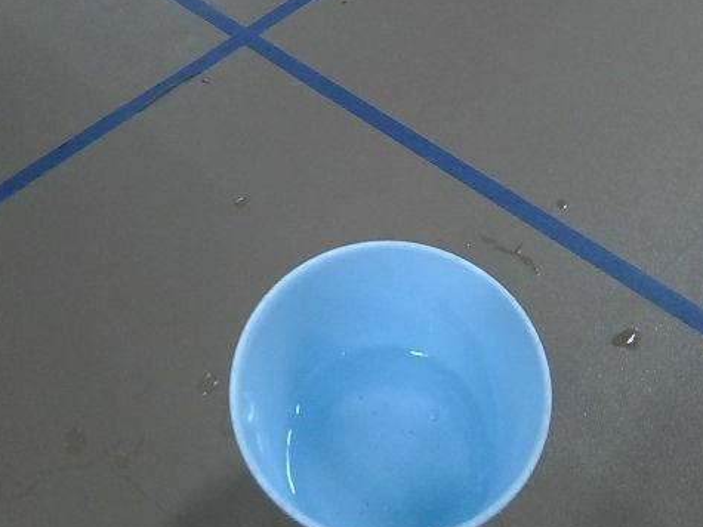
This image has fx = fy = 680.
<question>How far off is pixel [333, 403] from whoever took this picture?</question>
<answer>Close to 23.6 centimetres.</answer>
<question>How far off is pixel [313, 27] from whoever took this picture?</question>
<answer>Close to 36.5 centimetres.</answer>
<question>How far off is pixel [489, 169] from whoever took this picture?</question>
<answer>Close to 30.6 centimetres.</answer>
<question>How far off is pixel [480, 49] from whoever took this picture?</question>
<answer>Close to 35.0 centimetres.</answer>
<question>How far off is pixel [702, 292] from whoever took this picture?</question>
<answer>Close to 26.8 centimetres.</answer>
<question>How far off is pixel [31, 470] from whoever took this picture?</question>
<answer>Close to 23.9 centimetres.</answer>
